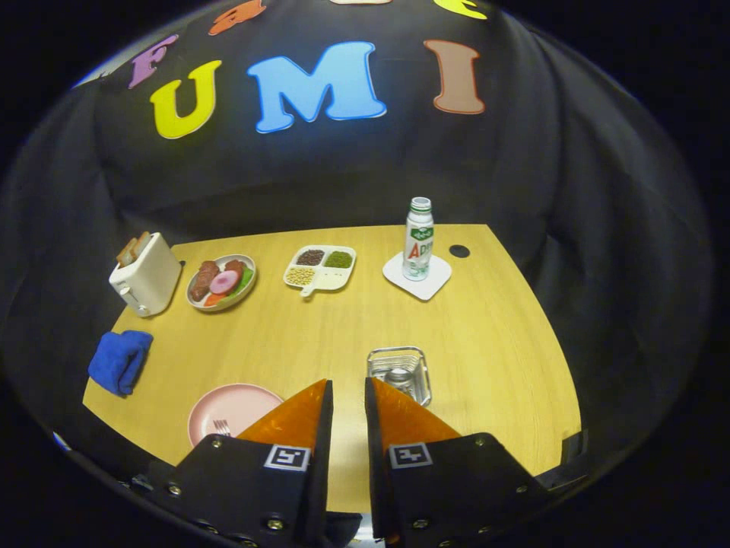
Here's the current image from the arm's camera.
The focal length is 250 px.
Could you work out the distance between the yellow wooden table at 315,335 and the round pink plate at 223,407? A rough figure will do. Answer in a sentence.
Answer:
The round pink plate at 223,407 lies at a distance from the yellow wooden table at 315,335 of about 0.23 m.
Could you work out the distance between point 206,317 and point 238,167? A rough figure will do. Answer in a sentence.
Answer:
Point 238,167 lies at a distance from point 206,317 of about 0.52 m.
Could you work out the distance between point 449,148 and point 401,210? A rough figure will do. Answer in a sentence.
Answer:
Point 401,210 lies at a distance from point 449,148 of about 0.27 m.
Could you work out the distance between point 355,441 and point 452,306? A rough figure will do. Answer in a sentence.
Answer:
Point 452,306 lies at a distance from point 355,441 of about 0.34 m.
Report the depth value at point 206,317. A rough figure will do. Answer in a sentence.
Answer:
Point 206,317 appears at a camera distance of 0.49 m.
